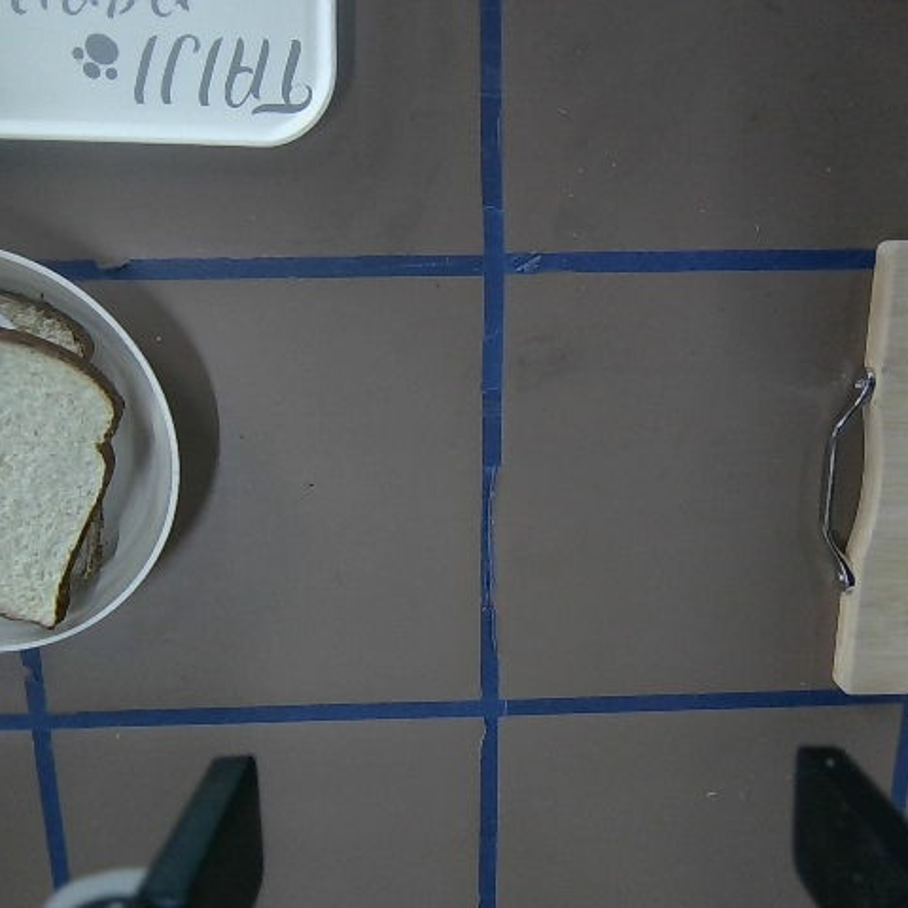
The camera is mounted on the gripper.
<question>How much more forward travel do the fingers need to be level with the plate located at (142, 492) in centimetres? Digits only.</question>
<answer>28.2</answer>
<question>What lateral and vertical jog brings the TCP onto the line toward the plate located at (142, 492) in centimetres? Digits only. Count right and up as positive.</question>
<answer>-17.0, 1.3</answer>
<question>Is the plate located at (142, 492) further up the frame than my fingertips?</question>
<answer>yes</answer>
